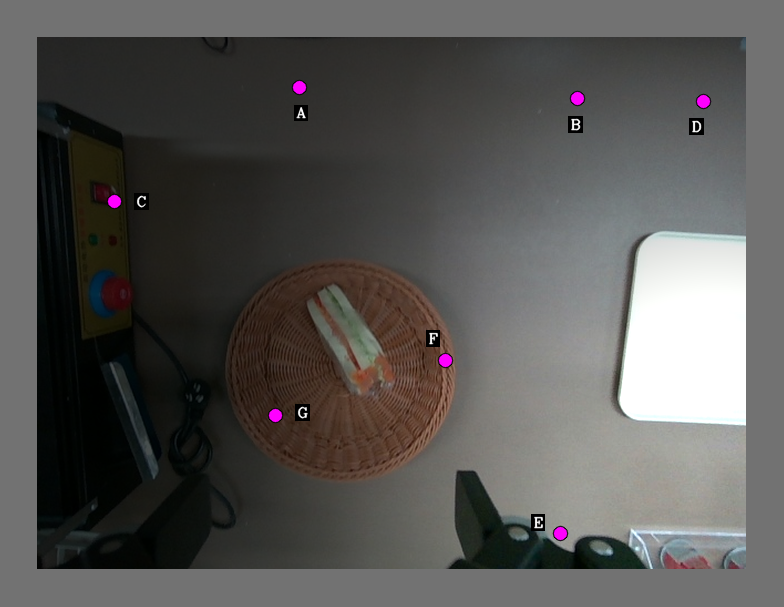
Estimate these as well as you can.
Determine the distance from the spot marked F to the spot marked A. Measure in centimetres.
approx. 41 centimeters

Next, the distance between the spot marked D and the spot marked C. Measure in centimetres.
approx. 79 centimeters

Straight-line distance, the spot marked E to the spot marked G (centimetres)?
approx. 45 centimeters

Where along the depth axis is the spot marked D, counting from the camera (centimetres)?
approx. 58 centimeters

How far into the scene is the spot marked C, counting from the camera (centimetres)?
approx. 54 centimeters

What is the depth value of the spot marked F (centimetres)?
approx. 56 centimeters

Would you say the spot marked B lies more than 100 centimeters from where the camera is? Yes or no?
no

